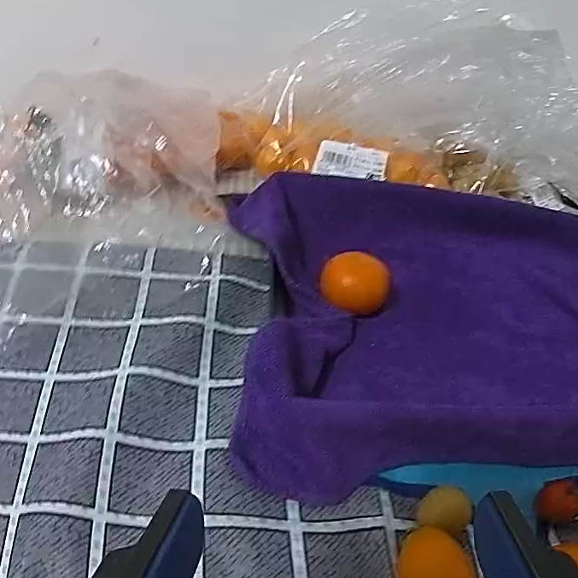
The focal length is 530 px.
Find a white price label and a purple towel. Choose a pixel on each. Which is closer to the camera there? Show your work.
White price label: at (345, 160), depth ~ 40.7 cm
Purple towel: at (492, 353), depth ~ 31.1 cm
Depths: 31.1 < 40.7
Closer to the camera: purple towel
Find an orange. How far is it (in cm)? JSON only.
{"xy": [434, 572], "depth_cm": 19.1}
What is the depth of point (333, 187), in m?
0.36
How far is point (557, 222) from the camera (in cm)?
39.6
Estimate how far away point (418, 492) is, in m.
0.24
